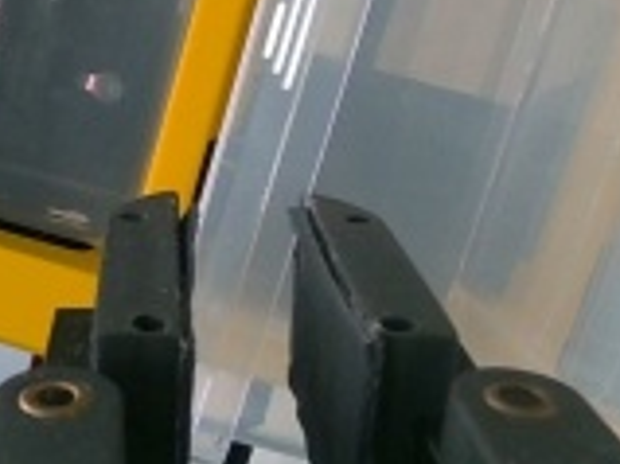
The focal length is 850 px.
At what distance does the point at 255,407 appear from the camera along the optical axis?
115 mm

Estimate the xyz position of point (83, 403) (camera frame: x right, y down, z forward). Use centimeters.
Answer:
(-1.9, 1.4, 6.8)

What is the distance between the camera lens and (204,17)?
0.642 feet

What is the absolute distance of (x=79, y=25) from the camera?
202mm

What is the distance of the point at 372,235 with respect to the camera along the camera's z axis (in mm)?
99

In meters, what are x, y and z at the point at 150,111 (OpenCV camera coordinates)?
(-0.040, -0.030, 0.207)

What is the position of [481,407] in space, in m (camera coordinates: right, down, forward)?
(0.014, 0.014, 0.073)

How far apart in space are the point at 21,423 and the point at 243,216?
0.169 feet

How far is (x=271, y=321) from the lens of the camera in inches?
4.47

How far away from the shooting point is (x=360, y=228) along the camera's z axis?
0.101 metres

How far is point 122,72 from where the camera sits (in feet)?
0.672

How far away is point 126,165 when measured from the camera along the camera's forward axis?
20.9 centimetres

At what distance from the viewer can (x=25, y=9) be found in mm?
200
